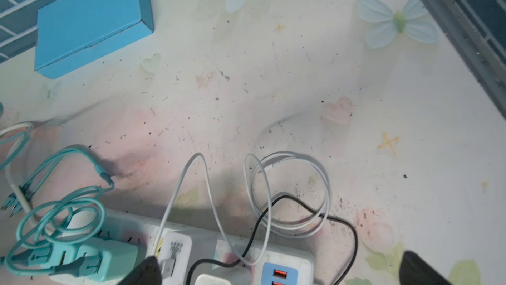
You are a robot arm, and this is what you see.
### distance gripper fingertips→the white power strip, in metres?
0.237 metres

